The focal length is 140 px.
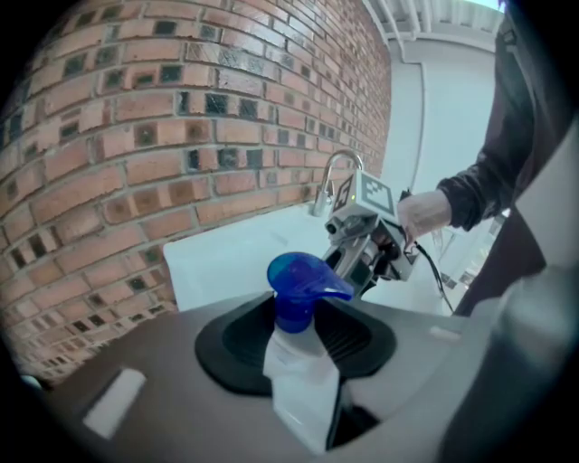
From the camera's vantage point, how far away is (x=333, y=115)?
1.530 feet

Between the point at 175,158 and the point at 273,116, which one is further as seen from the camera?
the point at 273,116

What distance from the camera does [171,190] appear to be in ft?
0.722

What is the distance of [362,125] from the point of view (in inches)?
26.66

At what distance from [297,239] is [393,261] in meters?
0.278

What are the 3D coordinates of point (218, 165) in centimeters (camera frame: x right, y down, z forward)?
(-16.5, -14.3, 27.2)

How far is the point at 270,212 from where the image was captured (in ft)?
1.446

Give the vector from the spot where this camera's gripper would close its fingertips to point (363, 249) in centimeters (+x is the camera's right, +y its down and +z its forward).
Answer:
(6.8, -3.2, 2.5)

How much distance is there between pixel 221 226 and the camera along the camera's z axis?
0.336 metres

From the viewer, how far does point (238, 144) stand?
282 mm

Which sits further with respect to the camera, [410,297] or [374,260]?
[410,297]

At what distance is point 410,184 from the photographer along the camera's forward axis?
3.971ft

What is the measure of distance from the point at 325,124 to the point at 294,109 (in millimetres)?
179

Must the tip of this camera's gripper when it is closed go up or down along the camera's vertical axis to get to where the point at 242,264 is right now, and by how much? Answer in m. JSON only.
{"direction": "down", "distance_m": 0.027}

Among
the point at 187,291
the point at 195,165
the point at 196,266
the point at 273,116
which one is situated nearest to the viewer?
the point at 187,291

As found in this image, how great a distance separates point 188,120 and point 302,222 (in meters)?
0.424

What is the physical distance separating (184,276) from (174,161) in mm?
230

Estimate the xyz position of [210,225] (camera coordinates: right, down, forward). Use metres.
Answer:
(-0.203, -0.008, 0.313)

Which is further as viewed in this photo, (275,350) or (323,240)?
(323,240)

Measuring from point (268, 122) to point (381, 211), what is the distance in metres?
0.353

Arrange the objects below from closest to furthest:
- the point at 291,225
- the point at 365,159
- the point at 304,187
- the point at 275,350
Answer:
the point at 275,350, the point at 291,225, the point at 304,187, the point at 365,159

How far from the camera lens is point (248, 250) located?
0.331 m

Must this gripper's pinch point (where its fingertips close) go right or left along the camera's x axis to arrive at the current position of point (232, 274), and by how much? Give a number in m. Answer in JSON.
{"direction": "left", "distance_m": 0.131}

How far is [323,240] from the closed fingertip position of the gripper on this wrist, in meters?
0.322

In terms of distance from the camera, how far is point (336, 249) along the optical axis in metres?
0.189

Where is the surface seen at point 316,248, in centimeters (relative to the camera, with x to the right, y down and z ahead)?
(7.1, 5.5, 38.1)

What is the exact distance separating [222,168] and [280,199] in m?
0.217
